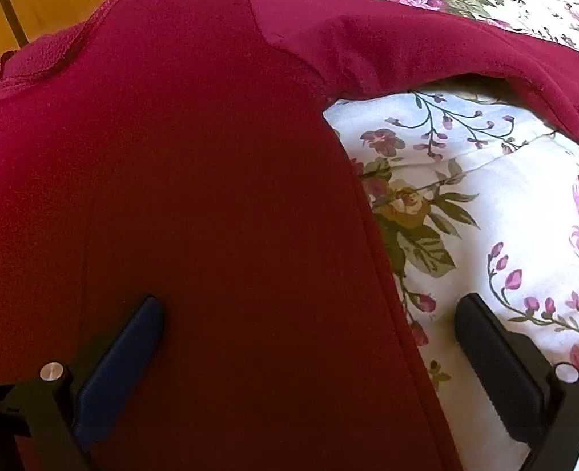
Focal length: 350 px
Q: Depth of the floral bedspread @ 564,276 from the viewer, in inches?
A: 3.9 in.
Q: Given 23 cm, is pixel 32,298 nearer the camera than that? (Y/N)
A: Y.
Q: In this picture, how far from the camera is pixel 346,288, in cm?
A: 10.1 cm.
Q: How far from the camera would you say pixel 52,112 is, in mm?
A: 165 mm.
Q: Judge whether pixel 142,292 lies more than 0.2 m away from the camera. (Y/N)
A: N.
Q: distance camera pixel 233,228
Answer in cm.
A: 11.5 cm.
